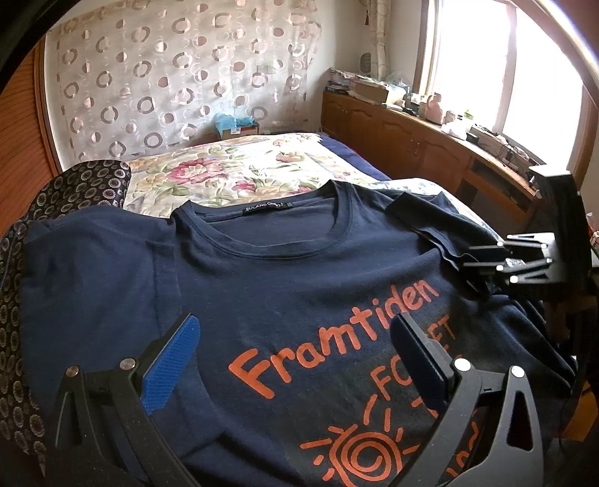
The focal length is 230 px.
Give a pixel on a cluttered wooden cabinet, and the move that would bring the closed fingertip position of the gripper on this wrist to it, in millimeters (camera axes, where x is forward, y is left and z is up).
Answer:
(412, 139), offset (1099, -770, 771)

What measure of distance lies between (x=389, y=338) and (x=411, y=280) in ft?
0.240

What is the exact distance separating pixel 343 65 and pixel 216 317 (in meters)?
2.341

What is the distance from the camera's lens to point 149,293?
0.511 ft

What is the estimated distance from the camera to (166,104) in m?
1.272

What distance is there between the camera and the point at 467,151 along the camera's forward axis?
3.061ft

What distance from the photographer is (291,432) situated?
112mm

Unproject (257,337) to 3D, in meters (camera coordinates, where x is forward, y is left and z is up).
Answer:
(0.160, 0.026, -0.062)

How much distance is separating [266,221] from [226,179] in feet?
2.286

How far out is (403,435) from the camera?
106 millimetres

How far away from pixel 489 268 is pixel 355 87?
186.0 cm

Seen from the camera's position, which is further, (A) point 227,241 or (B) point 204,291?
(A) point 227,241

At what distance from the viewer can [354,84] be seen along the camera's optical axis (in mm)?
1447

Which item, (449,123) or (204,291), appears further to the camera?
(449,123)

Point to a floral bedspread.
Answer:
(239, 172)

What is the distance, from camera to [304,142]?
47.93 inches

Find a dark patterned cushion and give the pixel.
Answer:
(85, 187)

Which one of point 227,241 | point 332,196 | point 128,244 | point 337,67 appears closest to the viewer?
point 128,244

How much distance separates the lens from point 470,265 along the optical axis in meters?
0.207

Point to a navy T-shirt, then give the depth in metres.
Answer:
(284, 262), 0.216 metres

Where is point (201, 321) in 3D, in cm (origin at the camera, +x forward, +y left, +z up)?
(16.2, 7.1, -5.2)
